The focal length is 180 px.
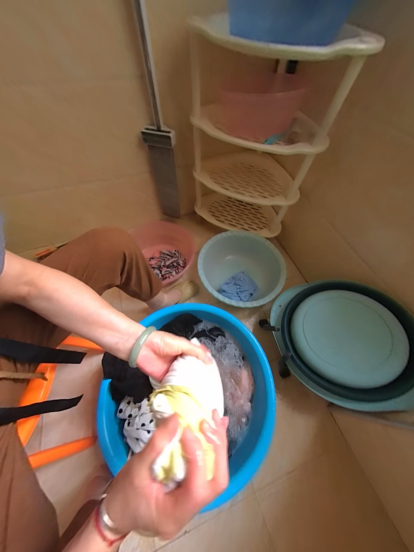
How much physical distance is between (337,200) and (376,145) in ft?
0.63

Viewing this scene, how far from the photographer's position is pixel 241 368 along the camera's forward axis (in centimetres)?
61.7

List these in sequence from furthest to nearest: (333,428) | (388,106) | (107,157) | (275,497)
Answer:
(107,157) > (333,428) > (275,497) > (388,106)

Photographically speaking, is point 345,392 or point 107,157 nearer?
point 345,392

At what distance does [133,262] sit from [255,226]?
0.71 m

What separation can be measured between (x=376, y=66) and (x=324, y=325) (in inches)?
26.00

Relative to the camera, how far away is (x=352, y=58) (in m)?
0.41

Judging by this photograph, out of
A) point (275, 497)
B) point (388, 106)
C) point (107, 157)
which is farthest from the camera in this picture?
point (107, 157)

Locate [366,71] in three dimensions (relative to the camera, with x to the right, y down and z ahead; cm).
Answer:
(38.3, -49.2, 43.2)

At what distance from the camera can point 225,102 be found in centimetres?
64.7

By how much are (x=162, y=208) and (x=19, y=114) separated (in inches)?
22.17

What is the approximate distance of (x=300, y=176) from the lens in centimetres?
66.4

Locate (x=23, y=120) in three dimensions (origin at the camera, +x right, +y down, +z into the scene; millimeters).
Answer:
(-579, -492, 566)

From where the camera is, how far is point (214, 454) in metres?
0.18

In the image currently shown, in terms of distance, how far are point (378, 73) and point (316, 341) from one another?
2.313 feet

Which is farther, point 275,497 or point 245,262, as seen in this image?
point 245,262

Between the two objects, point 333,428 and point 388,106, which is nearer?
point 388,106

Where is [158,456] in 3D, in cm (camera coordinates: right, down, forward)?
(-4.6, 17.0, 17.0)

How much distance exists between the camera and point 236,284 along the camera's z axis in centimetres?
79.0

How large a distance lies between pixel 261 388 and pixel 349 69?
0.88 metres

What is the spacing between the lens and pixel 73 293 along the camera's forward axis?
297 millimetres

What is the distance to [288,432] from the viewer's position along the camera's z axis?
61.1 centimetres

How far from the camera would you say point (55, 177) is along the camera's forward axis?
71.3 centimetres
